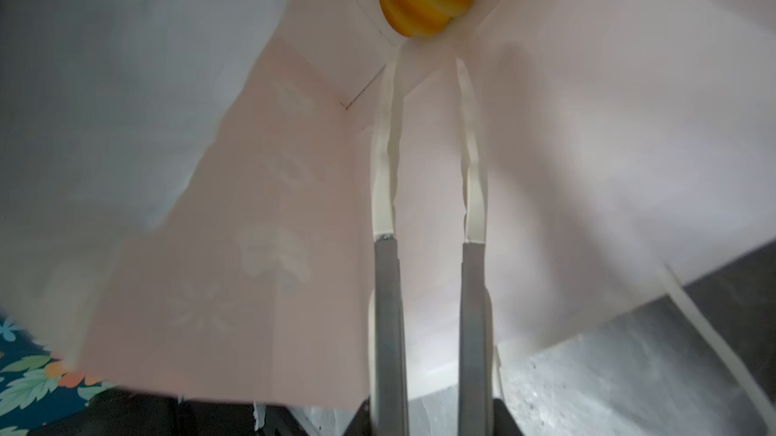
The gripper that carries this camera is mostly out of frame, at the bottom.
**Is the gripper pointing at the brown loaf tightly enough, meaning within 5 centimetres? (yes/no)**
no

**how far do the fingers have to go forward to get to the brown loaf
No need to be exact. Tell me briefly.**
Approx. 18 centimetres.

